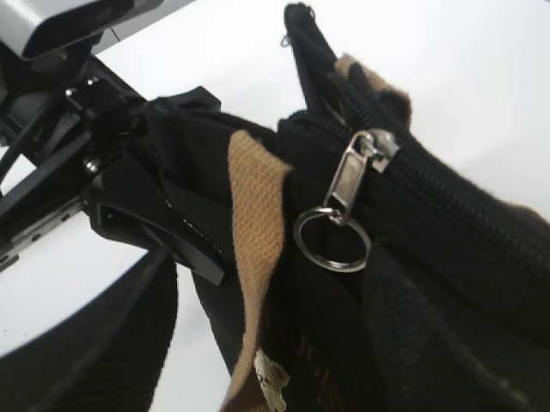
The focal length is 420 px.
displacement to the zipper near 352,184, fingertip origin, gripper axes
Measure in mm. Number only. Use signs: + is right and up and forward. (20, 30, -3)
